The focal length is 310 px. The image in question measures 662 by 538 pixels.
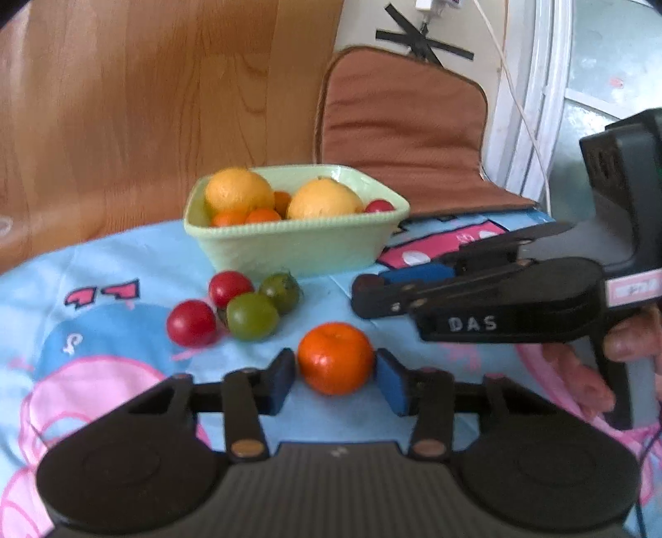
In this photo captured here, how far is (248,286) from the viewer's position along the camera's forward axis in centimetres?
19.2

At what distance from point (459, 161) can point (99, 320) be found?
600mm

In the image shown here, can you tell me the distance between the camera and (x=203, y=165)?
1.166 feet

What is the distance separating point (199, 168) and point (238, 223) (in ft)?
0.663

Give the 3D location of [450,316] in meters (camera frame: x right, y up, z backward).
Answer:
(0.046, -0.013, -0.121)

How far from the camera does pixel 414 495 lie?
0.044m

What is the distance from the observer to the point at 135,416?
6.2cm

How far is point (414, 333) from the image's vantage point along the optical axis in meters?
0.193

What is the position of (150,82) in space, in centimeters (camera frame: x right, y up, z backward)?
(-21.7, 23.4, -24.8)

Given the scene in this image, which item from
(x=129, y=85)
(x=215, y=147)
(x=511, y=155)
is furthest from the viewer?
(x=511, y=155)

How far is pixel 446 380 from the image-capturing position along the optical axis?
0.095 metres

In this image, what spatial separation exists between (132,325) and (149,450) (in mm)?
160

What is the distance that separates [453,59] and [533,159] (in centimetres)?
26.4

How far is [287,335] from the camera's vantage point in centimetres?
18.6

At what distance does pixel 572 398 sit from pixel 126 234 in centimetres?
43.6

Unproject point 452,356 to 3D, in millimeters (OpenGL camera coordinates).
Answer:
(69, -44, -178)

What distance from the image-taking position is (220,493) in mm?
44

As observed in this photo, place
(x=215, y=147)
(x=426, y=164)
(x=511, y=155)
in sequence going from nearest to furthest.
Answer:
(x=215, y=147) < (x=426, y=164) < (x=511, y=155)

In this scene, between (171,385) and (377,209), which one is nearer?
(171,385)

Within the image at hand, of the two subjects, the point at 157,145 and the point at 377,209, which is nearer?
the point at 377,209

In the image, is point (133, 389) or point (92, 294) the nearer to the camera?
point (133, 389)

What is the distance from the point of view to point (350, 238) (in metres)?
0.218

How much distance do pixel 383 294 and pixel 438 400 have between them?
97 millimetres
